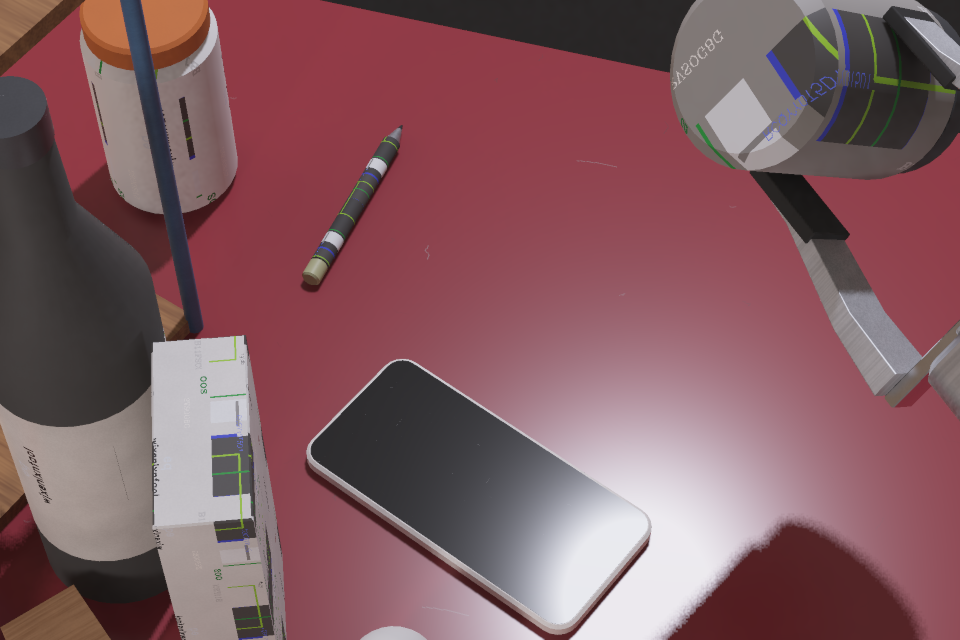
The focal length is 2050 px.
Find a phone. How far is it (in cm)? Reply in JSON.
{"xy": [480, 495], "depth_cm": 97.7}
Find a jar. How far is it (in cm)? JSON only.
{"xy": [181, 97], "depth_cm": 101.6}
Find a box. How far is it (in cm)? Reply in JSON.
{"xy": [214, 493], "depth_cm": 77.9}
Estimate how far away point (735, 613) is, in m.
0.95
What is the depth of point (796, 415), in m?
1.01
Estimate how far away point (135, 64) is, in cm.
88.6
